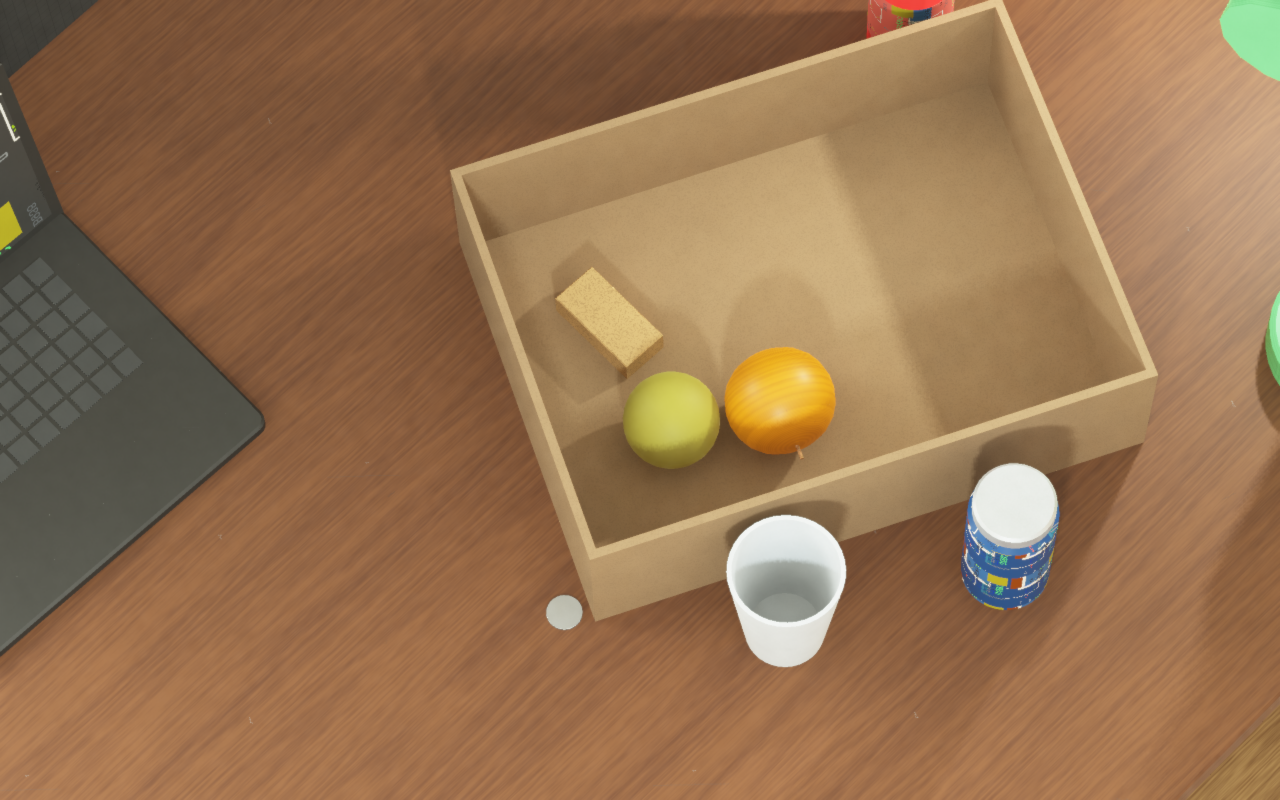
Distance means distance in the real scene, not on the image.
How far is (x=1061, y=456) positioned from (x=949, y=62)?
0.296 m

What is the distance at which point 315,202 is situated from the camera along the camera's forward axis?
331.6 cm

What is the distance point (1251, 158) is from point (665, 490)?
485mm

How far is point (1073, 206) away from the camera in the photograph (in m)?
3.187

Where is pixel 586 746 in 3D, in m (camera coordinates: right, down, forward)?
(-0.036, 0.234, 3.158)

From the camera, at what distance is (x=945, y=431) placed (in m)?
3.237

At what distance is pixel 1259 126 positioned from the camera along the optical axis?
3.324 metres

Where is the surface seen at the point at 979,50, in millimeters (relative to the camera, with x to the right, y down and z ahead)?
(238, -245, 3286)

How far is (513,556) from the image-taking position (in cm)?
321.1

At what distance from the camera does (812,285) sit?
10.763 feet

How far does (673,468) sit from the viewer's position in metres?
3.205

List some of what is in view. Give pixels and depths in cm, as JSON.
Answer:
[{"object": "ball", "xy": [671, 420], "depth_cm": 317.5}, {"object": "box", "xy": [609, 322], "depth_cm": 324.8}]

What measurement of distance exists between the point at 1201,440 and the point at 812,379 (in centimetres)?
27.9

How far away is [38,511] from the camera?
3218mm

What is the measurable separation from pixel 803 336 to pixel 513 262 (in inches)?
8.32
